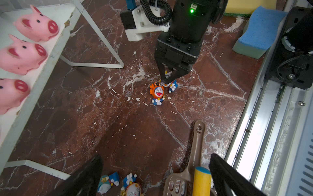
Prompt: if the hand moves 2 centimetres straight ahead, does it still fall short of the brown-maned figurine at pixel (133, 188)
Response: Yes.

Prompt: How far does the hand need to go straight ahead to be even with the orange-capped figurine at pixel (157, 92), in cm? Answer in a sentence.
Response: The fingertips would draw even with the orange-capped figurine at pixel (157, 92) after a forward move of 16.8 centimetres.

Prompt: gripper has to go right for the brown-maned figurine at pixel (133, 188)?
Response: No.

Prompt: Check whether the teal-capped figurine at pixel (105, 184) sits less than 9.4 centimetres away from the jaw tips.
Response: No.

